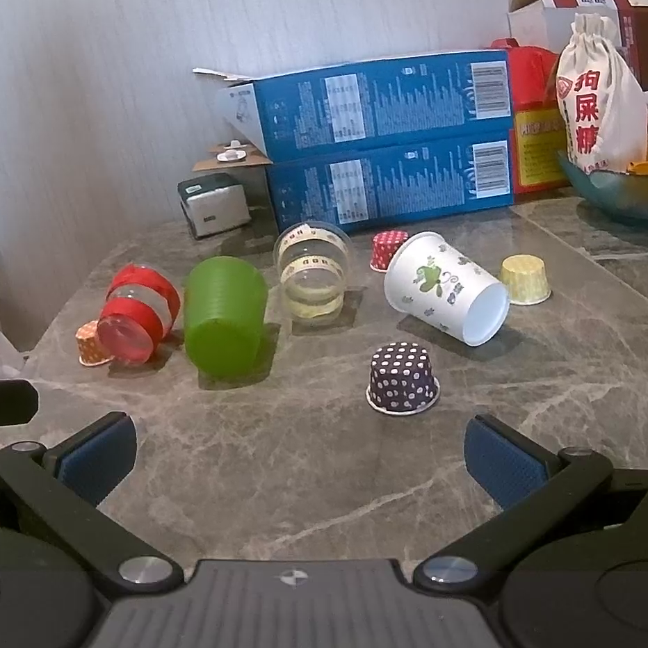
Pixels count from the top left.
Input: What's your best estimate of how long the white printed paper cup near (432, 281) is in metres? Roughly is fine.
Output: About 0.09 meters
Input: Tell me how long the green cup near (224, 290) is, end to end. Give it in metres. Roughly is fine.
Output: About 0.10 meters
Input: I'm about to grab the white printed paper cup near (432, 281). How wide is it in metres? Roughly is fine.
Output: About 0.05 meters
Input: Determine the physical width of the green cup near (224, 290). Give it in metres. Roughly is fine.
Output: About 0.06 meters
